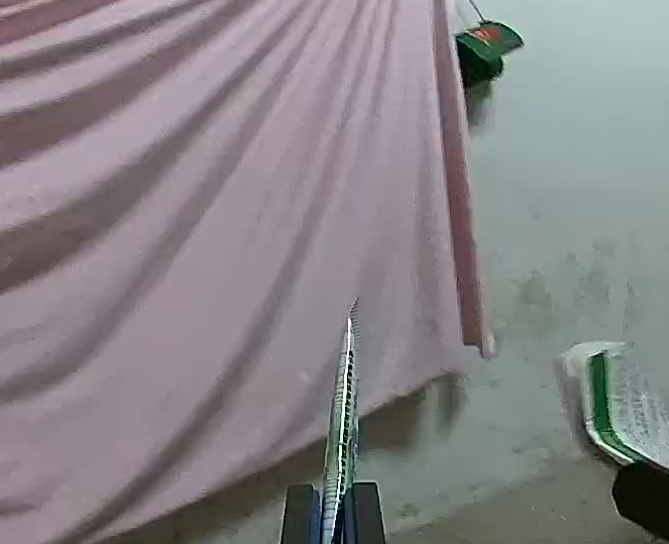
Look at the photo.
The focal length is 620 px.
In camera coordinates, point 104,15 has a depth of 0.950 m.
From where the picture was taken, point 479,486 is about 1.438 m away.
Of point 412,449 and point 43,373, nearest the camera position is point 43,373.
